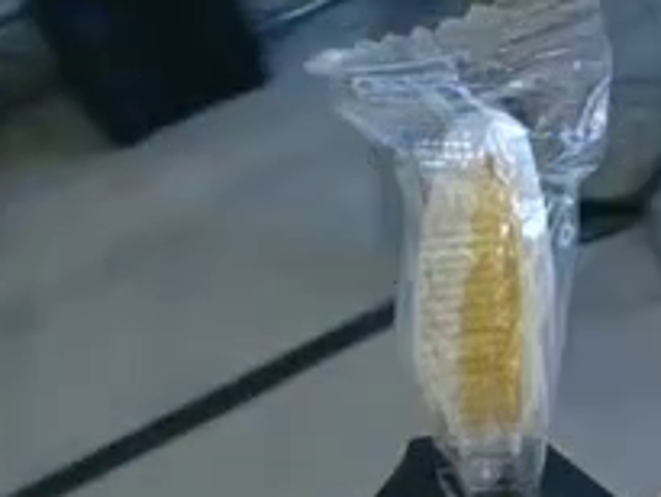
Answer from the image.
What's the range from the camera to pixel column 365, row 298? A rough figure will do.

roughly 1.9 metres

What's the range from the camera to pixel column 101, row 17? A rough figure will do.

roughly 2.5 metres

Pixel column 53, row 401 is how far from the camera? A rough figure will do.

roughly 2.0 metres

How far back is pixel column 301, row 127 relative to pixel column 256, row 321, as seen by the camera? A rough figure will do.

roughly 0.5 metres

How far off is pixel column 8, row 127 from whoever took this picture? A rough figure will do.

roughly 3.0 metres

